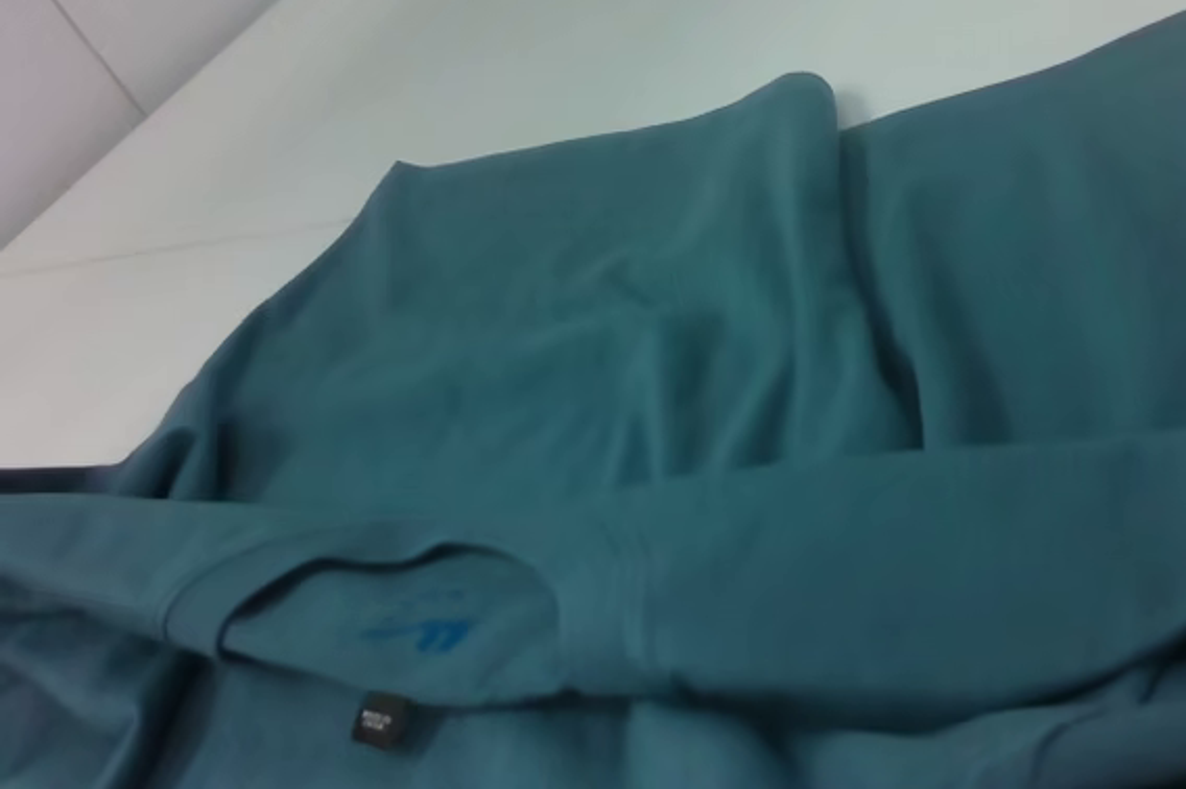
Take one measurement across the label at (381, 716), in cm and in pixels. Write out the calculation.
Physical size: about 1.4 cm
Opposite edges: (374, 745), (388, 695)
Size in the image = sqrt((388 - 374)^2 + (745 - 695)^2) = 52 px
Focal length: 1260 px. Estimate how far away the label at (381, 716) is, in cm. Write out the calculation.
Distance = focal length * physical size / size in the image = 1260 * 1.4 / 52 = 33.9 cm
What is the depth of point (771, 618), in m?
0.326
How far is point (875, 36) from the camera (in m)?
0.588
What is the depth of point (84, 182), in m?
1.003
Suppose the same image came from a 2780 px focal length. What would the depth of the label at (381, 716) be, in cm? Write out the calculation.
Distance = focal length * physical size / size in the image = 2780 * 1.4 / 52 = 74.8 cm
